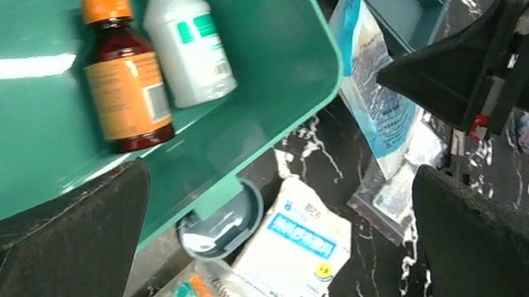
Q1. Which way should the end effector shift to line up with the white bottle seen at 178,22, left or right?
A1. I'm going with left.

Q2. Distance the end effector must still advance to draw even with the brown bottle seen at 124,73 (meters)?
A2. Approximately 0.110 meters.

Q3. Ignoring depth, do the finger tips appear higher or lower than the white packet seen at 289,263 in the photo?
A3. In the photo, the finger tips appear higher than the white packet seen at 289,263.

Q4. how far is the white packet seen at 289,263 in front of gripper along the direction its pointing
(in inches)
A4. 2.5 inches from the fingertips.

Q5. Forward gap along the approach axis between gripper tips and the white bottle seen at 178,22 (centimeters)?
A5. About 15.0 centimeters along the axis.

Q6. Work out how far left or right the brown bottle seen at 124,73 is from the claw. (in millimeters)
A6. My estimate is 95 millimeters to the left.

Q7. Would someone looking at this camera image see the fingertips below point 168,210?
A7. No.

